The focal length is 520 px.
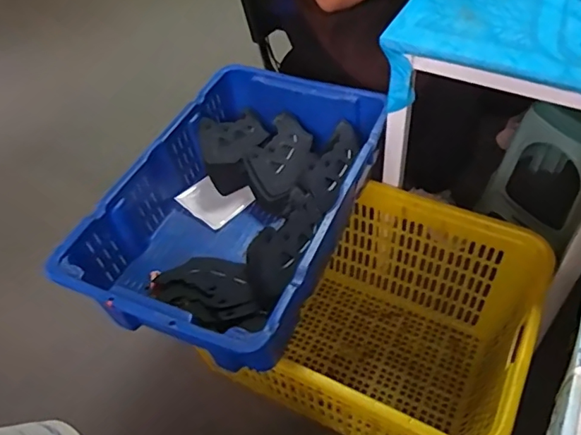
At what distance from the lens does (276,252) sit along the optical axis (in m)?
1.004

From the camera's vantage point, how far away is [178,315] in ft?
2.825

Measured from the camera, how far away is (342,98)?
1.212 m

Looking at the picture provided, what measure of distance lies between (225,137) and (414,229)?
0.505 metres

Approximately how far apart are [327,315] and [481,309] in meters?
0.411

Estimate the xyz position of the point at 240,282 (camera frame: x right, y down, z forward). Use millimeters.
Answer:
(-99, 128, 1038)

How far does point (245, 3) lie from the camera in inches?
55.85

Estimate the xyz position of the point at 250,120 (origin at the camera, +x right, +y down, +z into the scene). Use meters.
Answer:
(-0.100, -0.242, 1.310)

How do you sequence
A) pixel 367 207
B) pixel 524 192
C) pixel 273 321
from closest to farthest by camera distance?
pixel 273 321
pixel 367 207
pixel 524 192

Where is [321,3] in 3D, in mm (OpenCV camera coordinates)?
(72, -492, 1197)

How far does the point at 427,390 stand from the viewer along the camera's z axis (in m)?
1.311

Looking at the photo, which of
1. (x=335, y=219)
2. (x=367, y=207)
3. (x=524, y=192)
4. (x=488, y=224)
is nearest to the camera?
(x=335, y=219)

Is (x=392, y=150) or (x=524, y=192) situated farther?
(x=524, y=192)

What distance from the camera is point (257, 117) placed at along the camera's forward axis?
1322 millimetres

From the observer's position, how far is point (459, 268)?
1.277 meters

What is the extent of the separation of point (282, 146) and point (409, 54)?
376mm

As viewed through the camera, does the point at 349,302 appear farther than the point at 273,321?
Yes

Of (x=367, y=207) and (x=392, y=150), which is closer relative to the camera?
(x=392, y=150)

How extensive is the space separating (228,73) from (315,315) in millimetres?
688

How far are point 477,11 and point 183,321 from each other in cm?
78.3

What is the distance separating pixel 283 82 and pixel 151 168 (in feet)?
1.251

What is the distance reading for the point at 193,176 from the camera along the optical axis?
1265 millimetres

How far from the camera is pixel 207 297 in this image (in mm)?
1028
